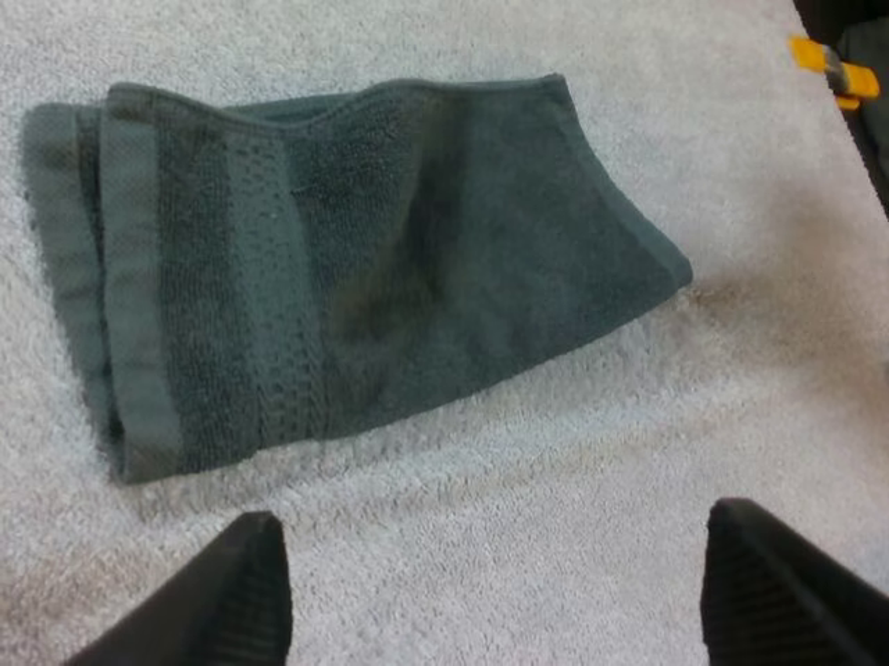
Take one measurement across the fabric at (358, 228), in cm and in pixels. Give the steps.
True span ≈ 13.8 cm
Endpoints: (327, 97), (404, 417)
Span in the image = √((404 - 327)² + (417 - 97)²) = 329 px
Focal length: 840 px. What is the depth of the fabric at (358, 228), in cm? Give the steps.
Distance = focal length · true span / span in the image = 840 · 13.8 / 329 = 35.2 cm
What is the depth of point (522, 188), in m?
0.405
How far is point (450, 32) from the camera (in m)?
0.416
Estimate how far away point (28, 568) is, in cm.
24.6
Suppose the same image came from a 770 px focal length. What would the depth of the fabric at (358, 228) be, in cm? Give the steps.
Distance = focal length · true span / span in the image = 770 · 13.8 / 329 = 32.3 cm
